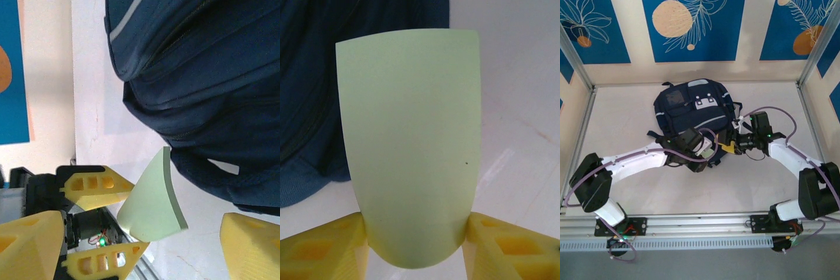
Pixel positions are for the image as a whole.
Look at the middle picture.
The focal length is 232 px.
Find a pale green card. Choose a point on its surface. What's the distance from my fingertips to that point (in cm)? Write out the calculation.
Where the fingertips would meet: at (415, 224), depth ~ 9.4 cm
Pale green card: at (411, 145), depth ~ 7.6 cm
Ahead = object depth - fingertip depth = 7.6 - 9.4 = -1.8 cm
Right of the fingertips ~ -0.2 cm
Down from the fingertips ~ -3.3 cm
Distance = sqrt(ahead**2 + right**2 + down**2) = sqrt((-1.8)**2 + (-0.2)**2 + (-3.3)**2) = 3.8 cm
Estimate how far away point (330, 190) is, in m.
0.173
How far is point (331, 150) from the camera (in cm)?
12.8
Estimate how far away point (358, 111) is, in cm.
7.7
